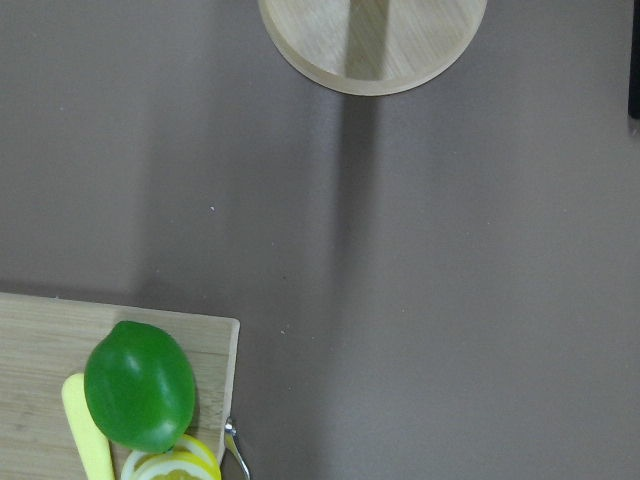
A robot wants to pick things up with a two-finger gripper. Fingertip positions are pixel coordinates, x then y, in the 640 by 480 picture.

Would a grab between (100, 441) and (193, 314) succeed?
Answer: Yes

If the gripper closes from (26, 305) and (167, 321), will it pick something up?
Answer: No

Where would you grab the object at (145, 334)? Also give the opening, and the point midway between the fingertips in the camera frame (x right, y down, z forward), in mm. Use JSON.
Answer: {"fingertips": [[117, 314], [180, 452]], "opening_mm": 87, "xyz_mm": [-100, 83, 267]}

